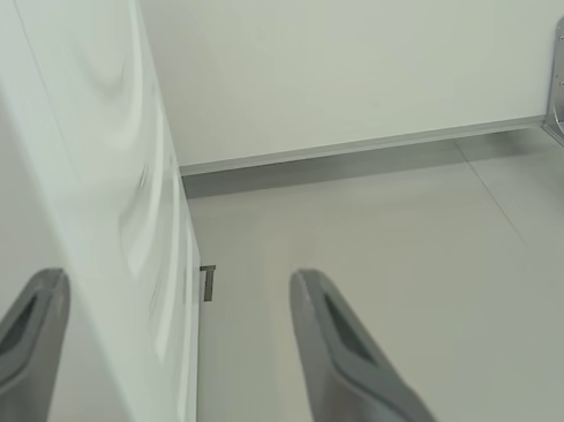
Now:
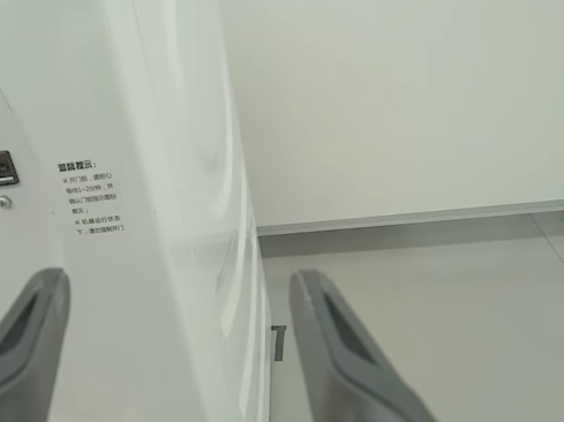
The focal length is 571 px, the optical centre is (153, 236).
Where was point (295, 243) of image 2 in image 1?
[224, 181]
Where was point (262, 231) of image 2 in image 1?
[186, 169]
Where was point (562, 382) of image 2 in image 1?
[483, 303]
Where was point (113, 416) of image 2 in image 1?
hidden
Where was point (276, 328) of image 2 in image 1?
[205, 268]
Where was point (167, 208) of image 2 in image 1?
[37, 132]
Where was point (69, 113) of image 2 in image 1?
out of view
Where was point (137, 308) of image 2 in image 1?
[15, 249]
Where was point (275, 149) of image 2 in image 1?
[197, 83]
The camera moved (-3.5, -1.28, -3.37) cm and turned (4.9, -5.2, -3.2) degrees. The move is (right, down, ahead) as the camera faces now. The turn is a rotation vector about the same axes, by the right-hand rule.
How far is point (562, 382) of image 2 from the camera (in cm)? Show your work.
In image 1: (483, 303)
Lens distortion: too large to triangulate
Depth ≈ 63.0 cm
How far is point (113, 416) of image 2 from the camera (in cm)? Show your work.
In image 1: hidden, so can't triangulate
Depth ≈ 37.6 cm
